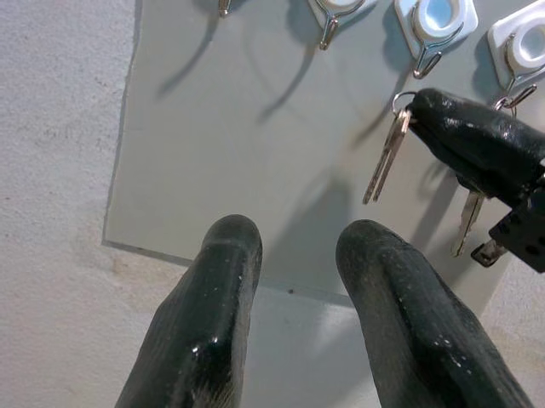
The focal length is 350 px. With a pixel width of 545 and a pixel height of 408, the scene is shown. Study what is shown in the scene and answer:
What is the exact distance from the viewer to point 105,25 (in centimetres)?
20.6

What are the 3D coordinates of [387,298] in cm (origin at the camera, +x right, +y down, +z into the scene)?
(2.2, 1.9, 6.8)

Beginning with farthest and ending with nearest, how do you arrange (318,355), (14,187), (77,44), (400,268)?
(318,355), (14,187), (77,44), (400,268)

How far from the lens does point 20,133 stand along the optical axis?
0.732 feet

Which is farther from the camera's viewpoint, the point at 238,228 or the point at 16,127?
the point at 16,127

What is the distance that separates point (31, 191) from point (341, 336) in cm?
25.5

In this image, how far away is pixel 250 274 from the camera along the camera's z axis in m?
0.079

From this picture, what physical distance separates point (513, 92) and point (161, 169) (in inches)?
9.29

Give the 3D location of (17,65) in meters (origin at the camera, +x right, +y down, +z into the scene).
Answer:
(-0.158, -0.085, 0.210)

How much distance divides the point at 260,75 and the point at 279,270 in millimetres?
138

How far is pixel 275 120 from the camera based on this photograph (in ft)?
0.737

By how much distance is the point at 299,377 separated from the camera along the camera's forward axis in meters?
0.296

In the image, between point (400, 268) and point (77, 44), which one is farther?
point (77, 44)

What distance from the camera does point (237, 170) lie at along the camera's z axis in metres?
0.233

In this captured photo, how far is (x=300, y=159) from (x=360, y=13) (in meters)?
0.095

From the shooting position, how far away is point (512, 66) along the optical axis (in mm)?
216

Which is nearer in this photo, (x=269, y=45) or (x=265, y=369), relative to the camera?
(x=269, y=45)

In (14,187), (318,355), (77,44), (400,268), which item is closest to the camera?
(400,268)

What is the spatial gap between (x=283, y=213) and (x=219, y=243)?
16.8 centimetres

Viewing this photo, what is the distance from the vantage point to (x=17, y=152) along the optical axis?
227 millimetres

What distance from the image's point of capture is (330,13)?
20.4cm

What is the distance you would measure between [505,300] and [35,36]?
0.381 meters

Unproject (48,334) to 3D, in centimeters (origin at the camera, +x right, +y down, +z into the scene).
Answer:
(-18.0, 10.3, 27.2)
